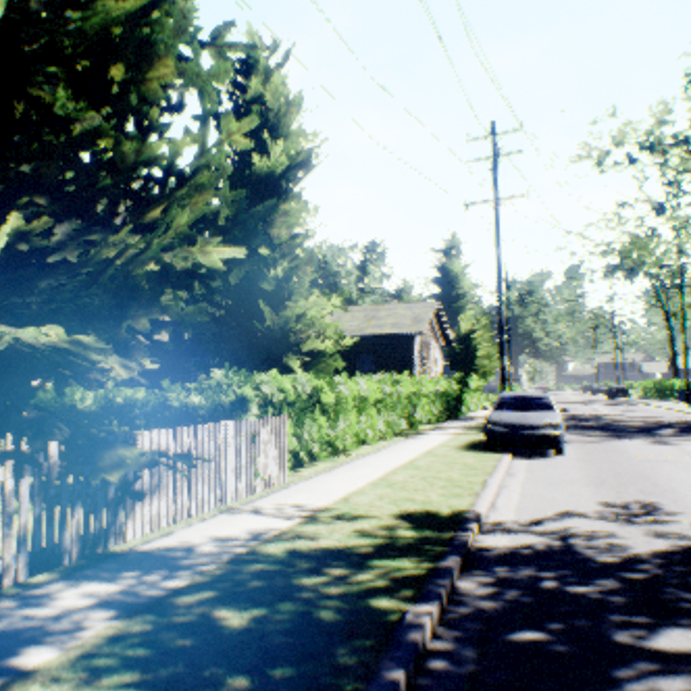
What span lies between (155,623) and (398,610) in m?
1.87

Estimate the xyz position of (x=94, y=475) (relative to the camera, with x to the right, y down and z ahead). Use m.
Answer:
(-1.84, 0.94, 4.61)

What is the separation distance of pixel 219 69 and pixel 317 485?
8599 millimetres

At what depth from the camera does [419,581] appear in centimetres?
614

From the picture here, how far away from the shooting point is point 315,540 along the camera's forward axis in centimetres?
760

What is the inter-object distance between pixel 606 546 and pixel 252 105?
100 ft

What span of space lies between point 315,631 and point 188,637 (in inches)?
35.4

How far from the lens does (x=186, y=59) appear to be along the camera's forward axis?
6030mm

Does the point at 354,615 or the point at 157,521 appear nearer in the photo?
the point at 354,615

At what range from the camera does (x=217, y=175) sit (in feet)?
18.1

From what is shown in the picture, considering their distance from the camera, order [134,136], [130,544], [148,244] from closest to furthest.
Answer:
[148,244] < [134,136] < [130,544]

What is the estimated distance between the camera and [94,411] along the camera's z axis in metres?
11.2

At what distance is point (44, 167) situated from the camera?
4232 millimetres

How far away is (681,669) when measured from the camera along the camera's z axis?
189 inches

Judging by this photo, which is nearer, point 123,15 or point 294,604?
point 123,15

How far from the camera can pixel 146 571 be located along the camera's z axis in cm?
609

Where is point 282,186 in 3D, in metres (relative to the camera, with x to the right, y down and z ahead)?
(-3.41, -8.02, 33.22)

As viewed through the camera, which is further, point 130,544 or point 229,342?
point 229,342

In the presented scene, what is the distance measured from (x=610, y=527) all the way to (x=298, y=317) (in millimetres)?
23728

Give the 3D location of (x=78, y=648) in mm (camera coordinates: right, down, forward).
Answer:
(-1791, 2013, 4210)

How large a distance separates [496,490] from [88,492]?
7760 millimetres

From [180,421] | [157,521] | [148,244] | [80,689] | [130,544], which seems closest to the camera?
[80,689]

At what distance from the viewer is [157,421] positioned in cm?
1086
